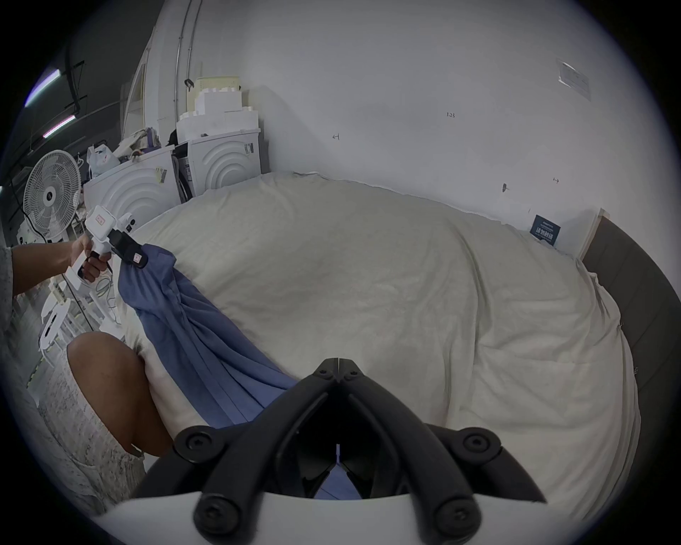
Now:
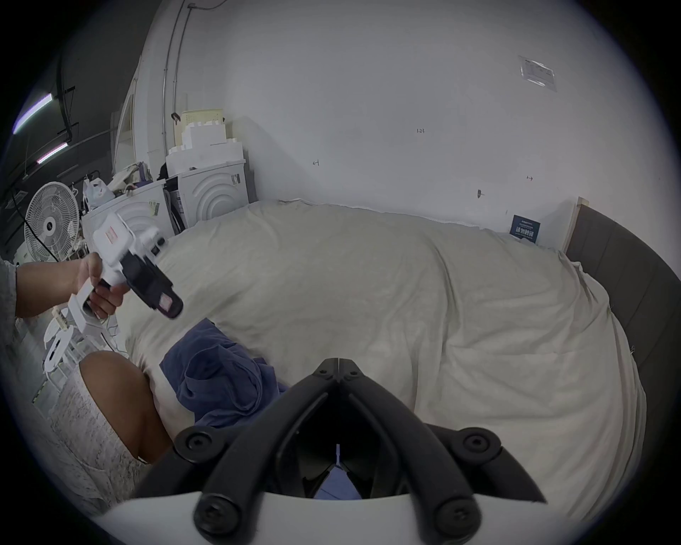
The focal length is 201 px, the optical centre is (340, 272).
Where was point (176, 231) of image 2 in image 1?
[182, 199]
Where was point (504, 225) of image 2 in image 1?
[525, 224]
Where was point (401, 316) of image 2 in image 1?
[432, 308]
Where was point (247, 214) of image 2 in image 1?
[260, 185]
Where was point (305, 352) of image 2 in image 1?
[328, 343]
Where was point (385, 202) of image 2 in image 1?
[406, 184]
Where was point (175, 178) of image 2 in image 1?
[184, 144]
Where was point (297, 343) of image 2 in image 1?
[317, 332]
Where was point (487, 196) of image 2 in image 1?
[511, 192]
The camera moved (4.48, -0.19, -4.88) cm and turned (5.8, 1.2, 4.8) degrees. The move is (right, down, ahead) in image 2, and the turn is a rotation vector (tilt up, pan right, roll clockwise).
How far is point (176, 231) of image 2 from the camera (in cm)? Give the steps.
Match in image 1: (182, 199)
Lens distortion: too large to triangulate
Estimated depth ≈ 100.1 cm
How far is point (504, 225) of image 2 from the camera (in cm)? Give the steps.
Match in image 1: (525, 224)
Lens distortion: too large to triangulate
Estimated depth ≈ 83.1 cm
